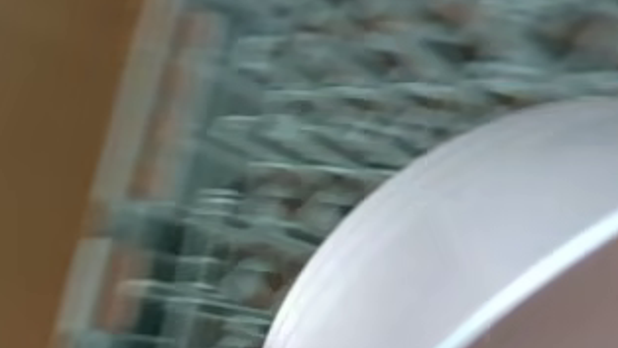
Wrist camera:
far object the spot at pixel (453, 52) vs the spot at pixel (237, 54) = The spot at pixel (237, 54)
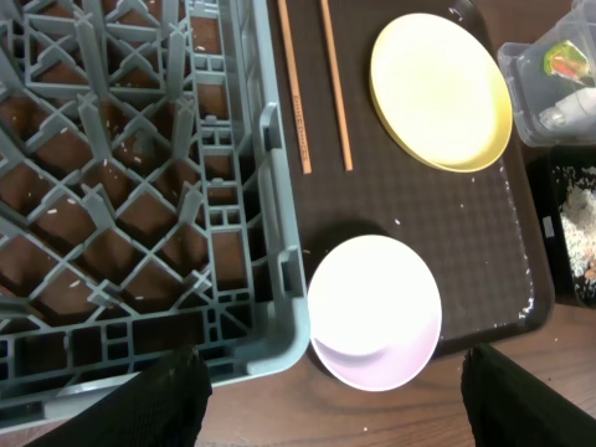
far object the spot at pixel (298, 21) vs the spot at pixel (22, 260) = The spot at pixel (298, 21)
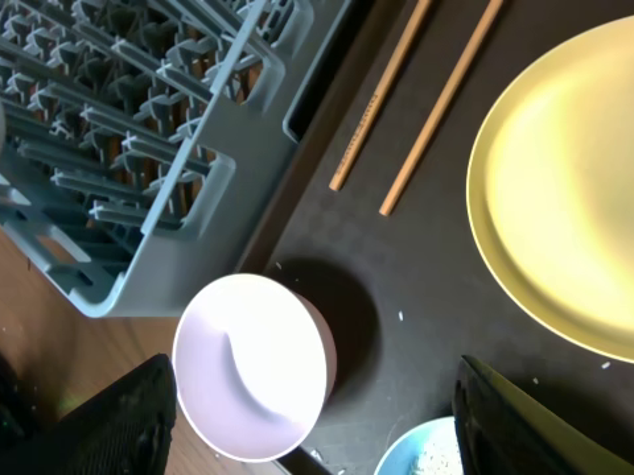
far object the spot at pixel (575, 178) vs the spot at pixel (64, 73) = The spot at pixel (64, 73)
